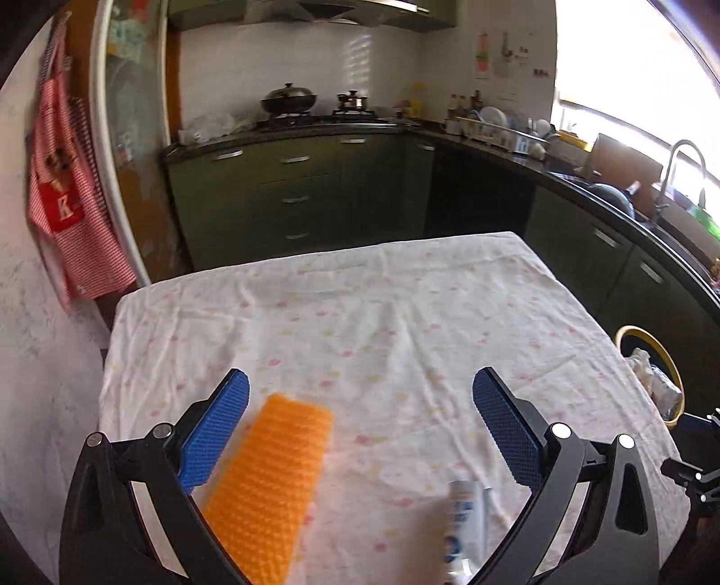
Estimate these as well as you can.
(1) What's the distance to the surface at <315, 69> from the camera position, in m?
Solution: 1.336
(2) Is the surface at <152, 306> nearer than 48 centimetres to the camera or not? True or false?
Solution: true
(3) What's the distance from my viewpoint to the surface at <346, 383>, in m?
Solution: 0.229
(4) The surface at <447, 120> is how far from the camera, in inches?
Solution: 51.2
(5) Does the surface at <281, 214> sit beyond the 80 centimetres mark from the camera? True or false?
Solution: true
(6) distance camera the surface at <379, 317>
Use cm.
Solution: 29.1
